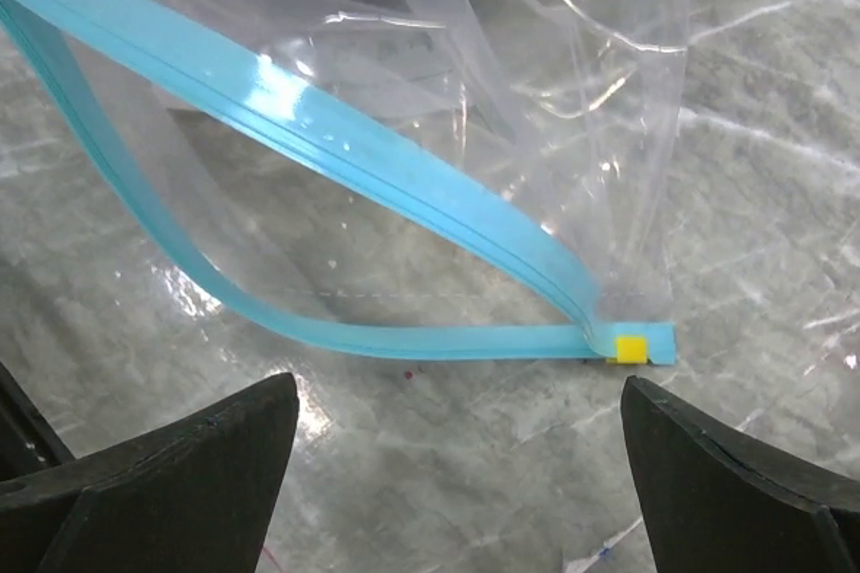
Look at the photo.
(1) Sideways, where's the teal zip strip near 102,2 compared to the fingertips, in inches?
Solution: Left by 2.6 inches.
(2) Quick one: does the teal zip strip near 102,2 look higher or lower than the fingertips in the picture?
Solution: Higher.
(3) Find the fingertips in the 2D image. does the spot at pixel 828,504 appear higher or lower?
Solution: Lower.
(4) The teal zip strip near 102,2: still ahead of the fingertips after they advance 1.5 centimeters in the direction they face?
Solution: Yes.
